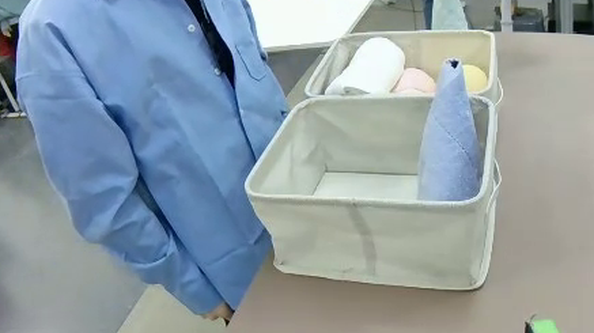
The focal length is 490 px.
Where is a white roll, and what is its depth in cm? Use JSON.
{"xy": [366, 68], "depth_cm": 76.6}
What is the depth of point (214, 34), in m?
0.600
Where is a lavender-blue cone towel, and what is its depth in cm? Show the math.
Location: (450, 136)
Endpoints: (424, 130), (476, 130)
Span in pixels = 476 − 424 = 52 px
Physical span ≈ 6.4 cm
Depth = focal length × physical span ÷ span in pixels = 490 × 6.4 ÷ 52 = 60.3 cm
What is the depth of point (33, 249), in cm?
232.5
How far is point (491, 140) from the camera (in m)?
0.546
